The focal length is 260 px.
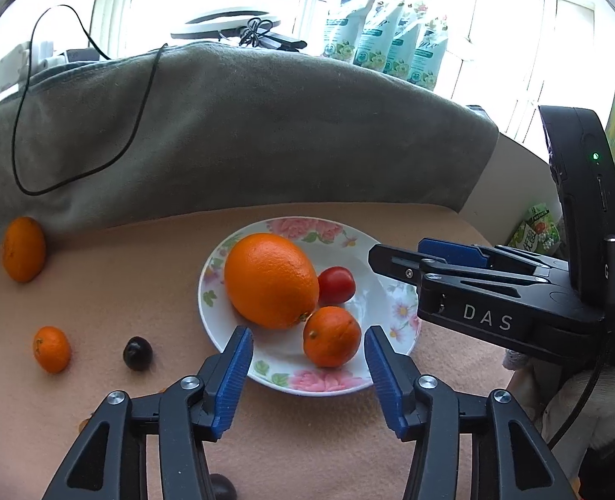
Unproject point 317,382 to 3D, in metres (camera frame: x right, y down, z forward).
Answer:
(0.006, 0.081, 0.147)

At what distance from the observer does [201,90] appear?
0.189m

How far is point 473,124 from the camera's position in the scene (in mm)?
309

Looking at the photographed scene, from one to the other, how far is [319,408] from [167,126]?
0.262 meters

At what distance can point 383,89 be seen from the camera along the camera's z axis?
0.809 ft

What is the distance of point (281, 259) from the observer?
0.564ft

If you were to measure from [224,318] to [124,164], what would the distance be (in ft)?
0.576

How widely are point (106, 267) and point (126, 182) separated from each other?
87 mm

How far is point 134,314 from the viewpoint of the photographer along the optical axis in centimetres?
18.1

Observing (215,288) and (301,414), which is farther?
(215,288)

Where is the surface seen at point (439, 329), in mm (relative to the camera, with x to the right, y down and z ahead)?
(127, 75, 222)

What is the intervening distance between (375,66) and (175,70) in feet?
1.199

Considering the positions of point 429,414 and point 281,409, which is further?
point 281,409

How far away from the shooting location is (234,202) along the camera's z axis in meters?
0.283

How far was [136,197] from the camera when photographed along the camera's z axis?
21.8 cm

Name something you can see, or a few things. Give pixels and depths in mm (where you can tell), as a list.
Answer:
- dark round fruit [137,353]: 143 mm
- black cable [78,177]
- small mandarin [52,348]

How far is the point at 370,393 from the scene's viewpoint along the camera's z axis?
0.549 feet

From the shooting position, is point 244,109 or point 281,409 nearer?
point 281,409
